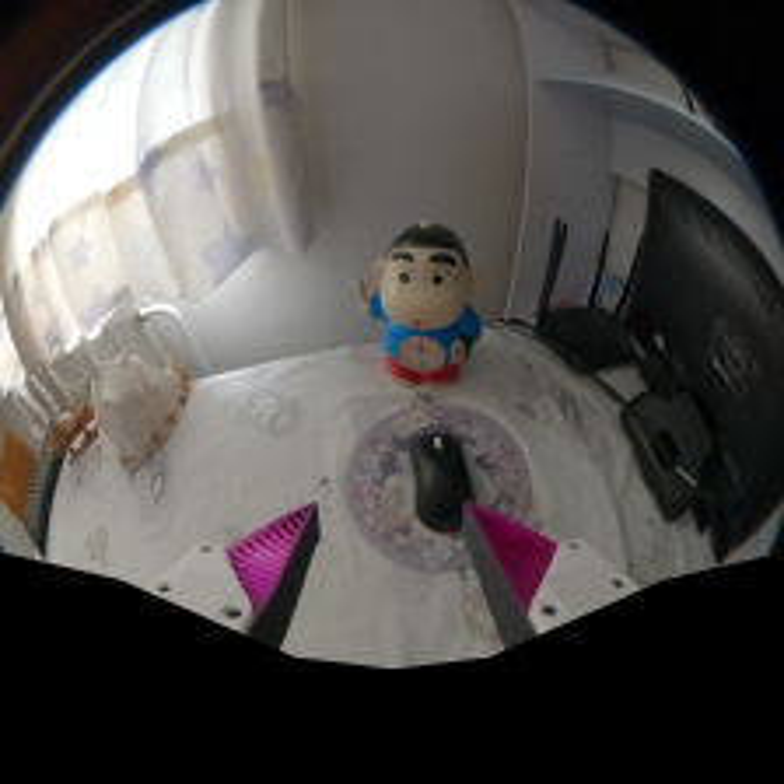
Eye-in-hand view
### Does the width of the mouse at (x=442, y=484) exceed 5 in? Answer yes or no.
No

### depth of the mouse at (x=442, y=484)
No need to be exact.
0.32 m

